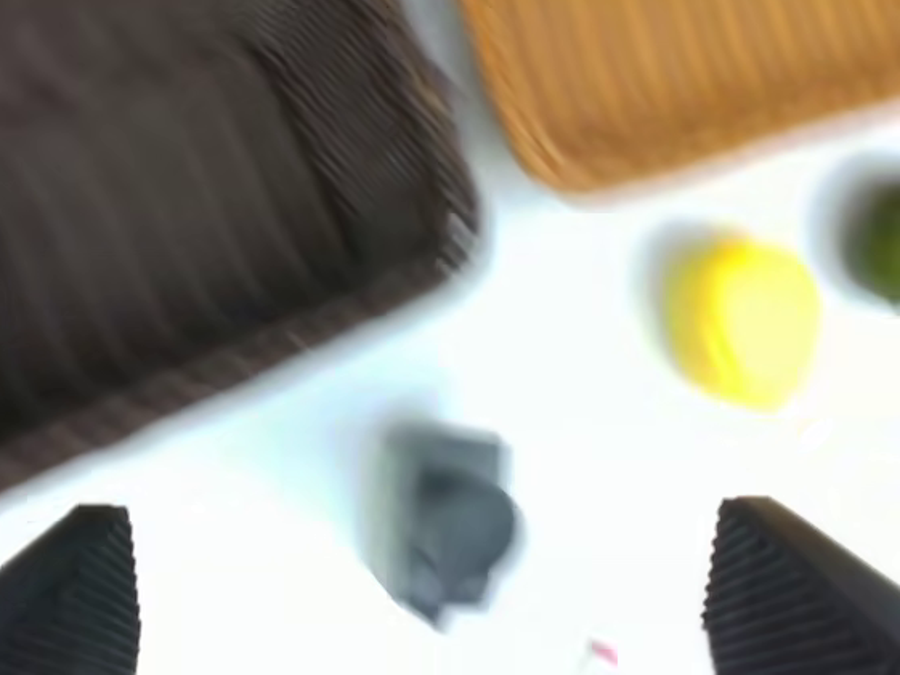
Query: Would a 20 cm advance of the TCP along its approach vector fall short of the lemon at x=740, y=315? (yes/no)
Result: yes
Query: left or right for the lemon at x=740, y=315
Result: right
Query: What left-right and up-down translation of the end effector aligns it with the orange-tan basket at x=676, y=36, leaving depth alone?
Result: right by 13.3 cm, up by 0.7 cm
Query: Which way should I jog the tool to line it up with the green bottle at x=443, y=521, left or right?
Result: right
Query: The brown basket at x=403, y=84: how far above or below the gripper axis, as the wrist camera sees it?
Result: up by 0.7 cm
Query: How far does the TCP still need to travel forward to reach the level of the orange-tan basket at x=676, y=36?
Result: 37.8 cm
